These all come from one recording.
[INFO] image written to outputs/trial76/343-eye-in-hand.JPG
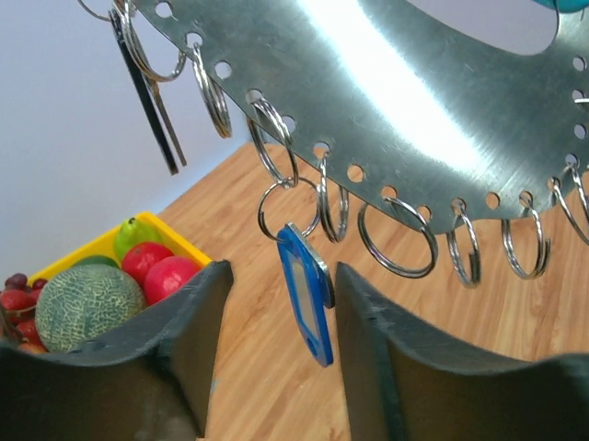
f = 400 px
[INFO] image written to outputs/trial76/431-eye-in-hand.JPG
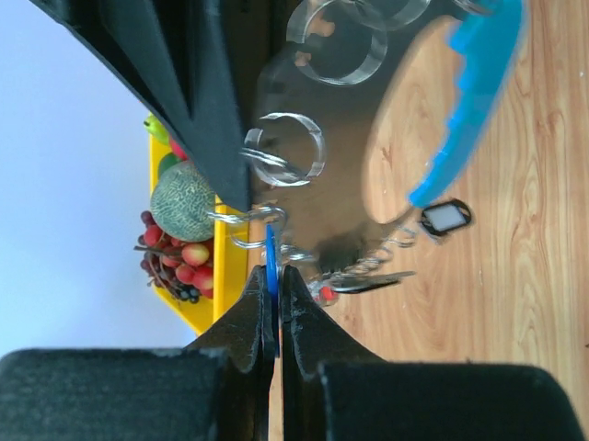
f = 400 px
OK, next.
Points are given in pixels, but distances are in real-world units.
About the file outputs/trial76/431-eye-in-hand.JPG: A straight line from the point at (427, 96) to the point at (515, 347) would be 22.7cm long.
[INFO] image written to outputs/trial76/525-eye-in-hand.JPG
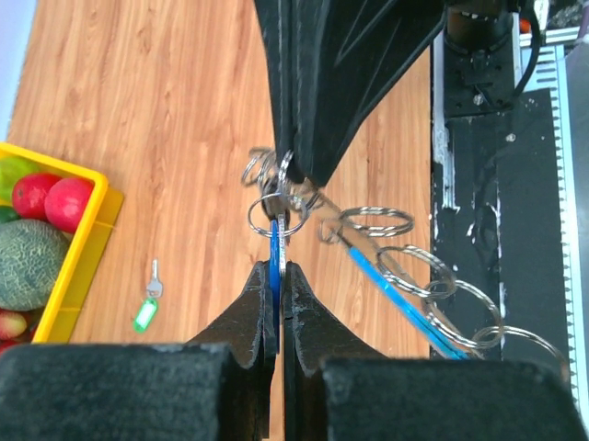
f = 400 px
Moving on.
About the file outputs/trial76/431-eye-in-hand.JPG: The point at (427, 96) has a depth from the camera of 36.0cm.
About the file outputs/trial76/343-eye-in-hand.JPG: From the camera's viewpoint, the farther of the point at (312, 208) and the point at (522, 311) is the point at (312, 208).
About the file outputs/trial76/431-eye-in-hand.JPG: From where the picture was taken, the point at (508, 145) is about 31.4cm away.
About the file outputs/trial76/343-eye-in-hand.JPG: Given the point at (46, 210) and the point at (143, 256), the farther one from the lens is the point at (46, 210).
